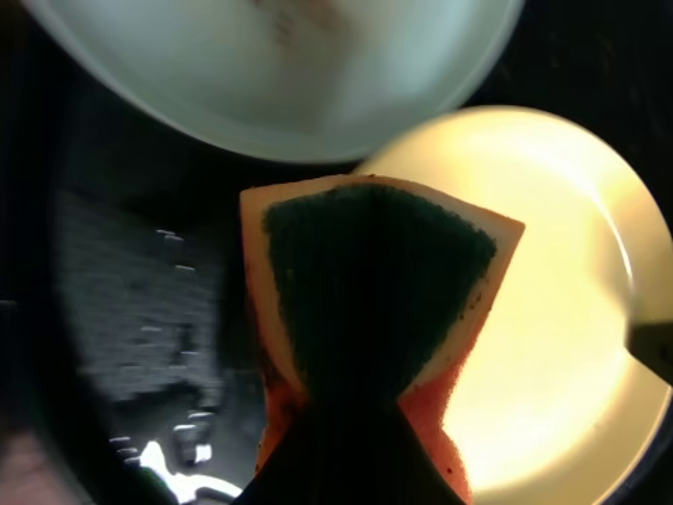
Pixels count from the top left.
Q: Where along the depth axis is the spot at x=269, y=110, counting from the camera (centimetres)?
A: 17.8 centimetres.
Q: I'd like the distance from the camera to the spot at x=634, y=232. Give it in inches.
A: 8.4 inches.
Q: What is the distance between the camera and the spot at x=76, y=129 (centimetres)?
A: 16.2 centimetres.
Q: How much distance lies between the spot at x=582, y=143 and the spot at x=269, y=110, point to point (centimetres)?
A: 13.6 centimetres.
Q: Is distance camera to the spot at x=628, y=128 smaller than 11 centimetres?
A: Nope.
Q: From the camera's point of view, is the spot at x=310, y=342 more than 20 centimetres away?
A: Nope.
